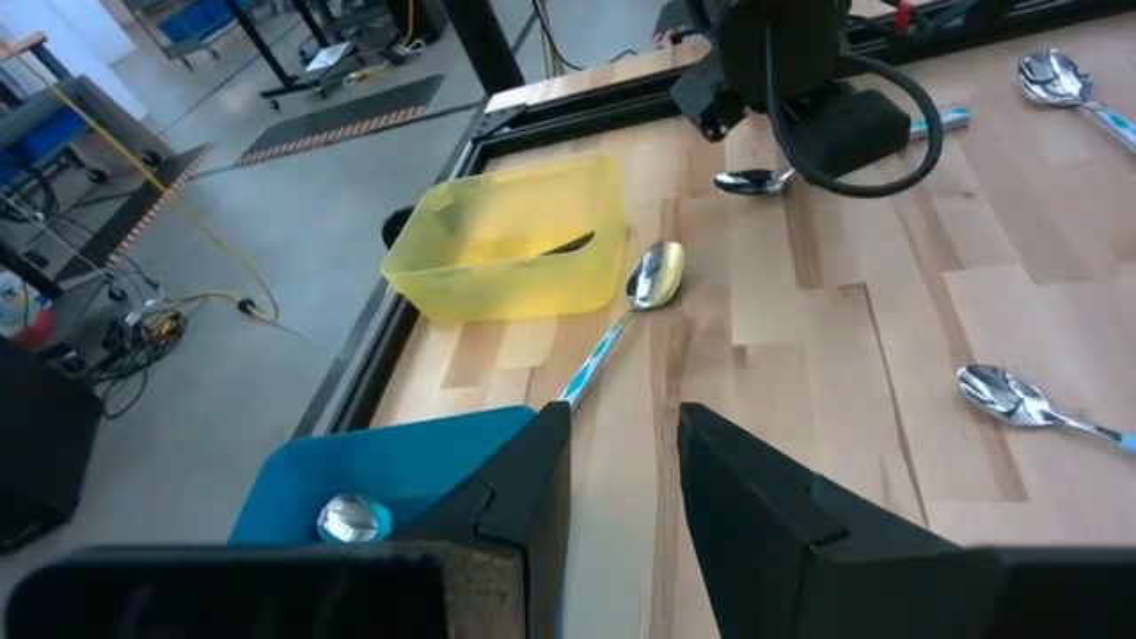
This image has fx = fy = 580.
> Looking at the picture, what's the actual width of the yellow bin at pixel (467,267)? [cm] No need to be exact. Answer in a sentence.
The yellow bin at pixel (467,267) is approximately 19 cm in width.
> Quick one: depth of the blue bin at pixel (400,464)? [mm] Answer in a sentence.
The blue bin at pixel (400,464) has a depth from the camera of 357 mm.
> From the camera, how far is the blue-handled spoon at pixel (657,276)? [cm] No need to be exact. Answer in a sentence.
The camera sees the blue-handled spoon at pixel (657,276) at a depth of 42 cm.
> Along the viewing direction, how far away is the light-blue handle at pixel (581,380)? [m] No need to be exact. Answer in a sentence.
The distance between the lens and the light-blue handle at pixel (581,380) is 0.38 m.
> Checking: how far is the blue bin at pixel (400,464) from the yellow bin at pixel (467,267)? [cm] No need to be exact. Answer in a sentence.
The distance from the blue bin at pixel (400,464) to the yellow bin at pixel (467,267) is 15 cm.
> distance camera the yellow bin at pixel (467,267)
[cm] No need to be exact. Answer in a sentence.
In camera coordinates, the yellow bin at pixel (467,267) has a depth of 43 cm.
